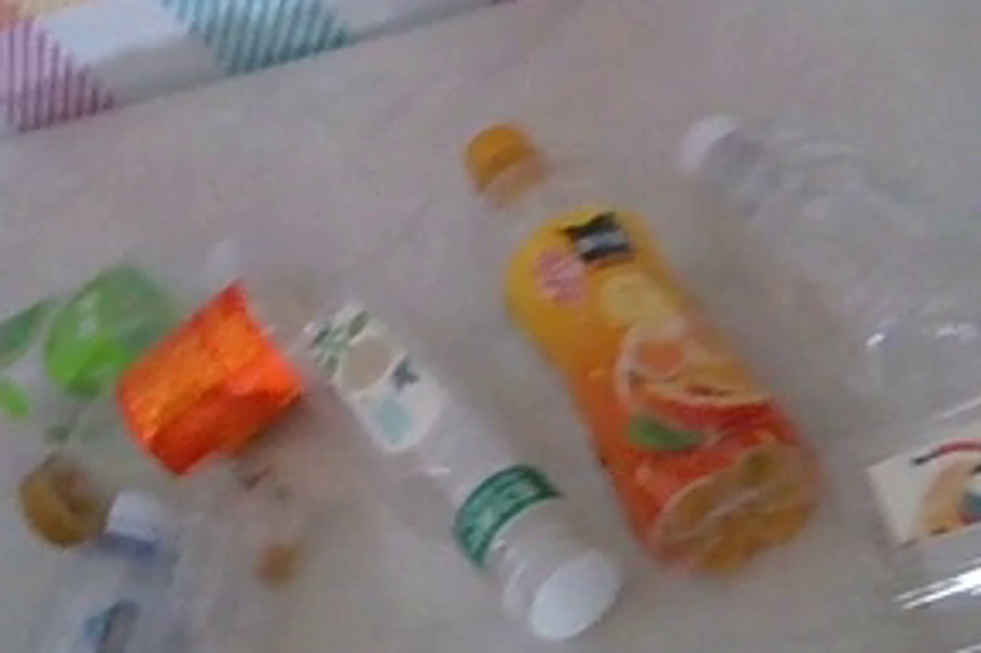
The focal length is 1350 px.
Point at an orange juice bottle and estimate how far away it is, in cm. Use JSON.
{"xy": [712, 473], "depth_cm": 41.8}
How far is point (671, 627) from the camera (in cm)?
45.6
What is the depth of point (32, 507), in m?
0.605
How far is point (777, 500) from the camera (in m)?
0.437
